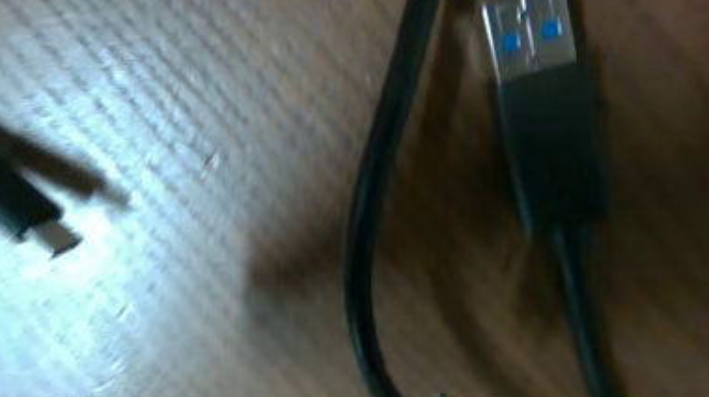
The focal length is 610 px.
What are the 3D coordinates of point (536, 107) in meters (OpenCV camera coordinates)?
(0.030, -0.015, 0.111)

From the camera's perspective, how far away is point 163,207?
118 mm

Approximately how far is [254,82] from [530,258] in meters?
0.061

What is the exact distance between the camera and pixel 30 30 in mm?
109

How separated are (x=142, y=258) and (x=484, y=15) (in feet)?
0.258

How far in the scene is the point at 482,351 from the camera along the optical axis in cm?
12.5

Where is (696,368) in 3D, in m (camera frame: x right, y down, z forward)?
(0.065, 0.033, 0.126)

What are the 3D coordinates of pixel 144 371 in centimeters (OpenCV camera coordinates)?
(-4.7, 3.9, 12.8)

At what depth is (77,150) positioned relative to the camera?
11.5 cm

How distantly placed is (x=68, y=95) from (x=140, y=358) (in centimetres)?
5.8

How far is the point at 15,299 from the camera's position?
12.3 cm

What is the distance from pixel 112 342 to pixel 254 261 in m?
0.038

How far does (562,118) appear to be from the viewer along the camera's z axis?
111 millimetres

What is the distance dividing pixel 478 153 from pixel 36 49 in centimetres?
8.5

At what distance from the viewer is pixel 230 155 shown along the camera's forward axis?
115mm

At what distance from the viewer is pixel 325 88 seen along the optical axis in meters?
0.112

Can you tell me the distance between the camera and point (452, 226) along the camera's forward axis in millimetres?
119

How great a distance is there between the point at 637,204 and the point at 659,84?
0.068 feet
